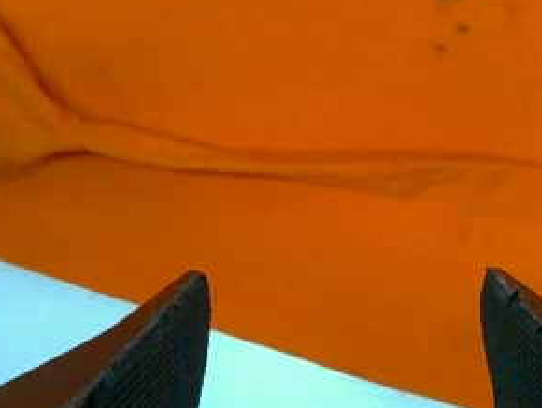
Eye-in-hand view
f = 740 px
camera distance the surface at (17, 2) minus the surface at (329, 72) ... 7.4 centimeters
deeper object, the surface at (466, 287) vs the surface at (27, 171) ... the surface at (27, 171)
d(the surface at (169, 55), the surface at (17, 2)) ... 11.0 centimeters
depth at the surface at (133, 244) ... 43.8 centimeters
